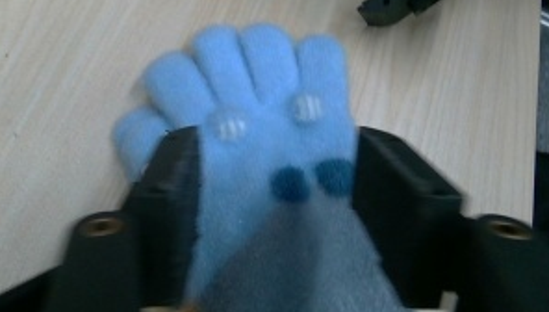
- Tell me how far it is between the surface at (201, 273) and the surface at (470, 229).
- Looks like 6.9cm.
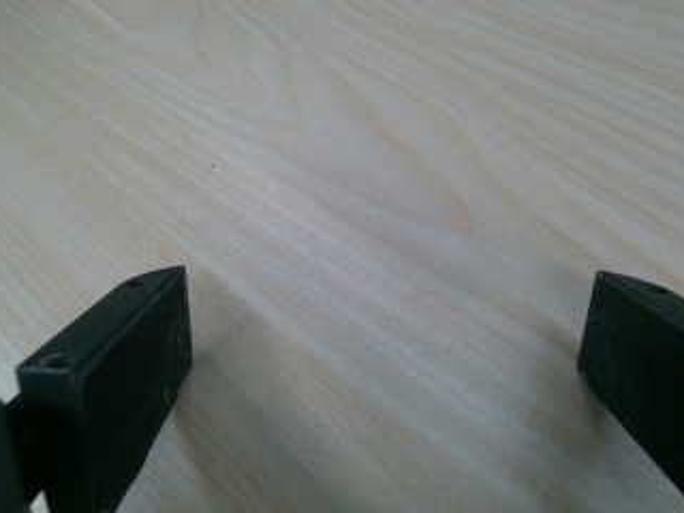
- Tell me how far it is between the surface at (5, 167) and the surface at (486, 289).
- Looks like 13.2cm.
